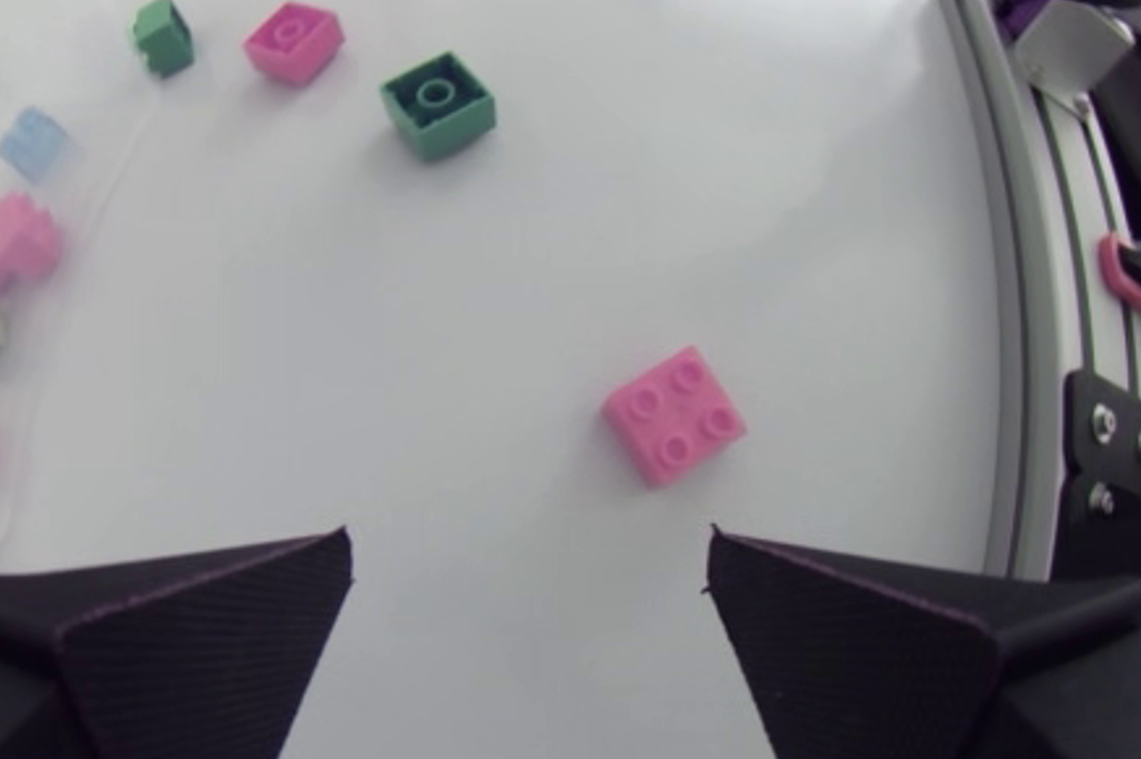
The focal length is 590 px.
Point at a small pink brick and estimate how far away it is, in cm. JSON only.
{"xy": [671, 414], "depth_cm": 16.9}
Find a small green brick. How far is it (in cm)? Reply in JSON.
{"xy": [438, 100], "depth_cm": 20.1}
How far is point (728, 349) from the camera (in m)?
0.193
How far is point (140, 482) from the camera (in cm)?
18.2
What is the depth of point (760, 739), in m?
0.164
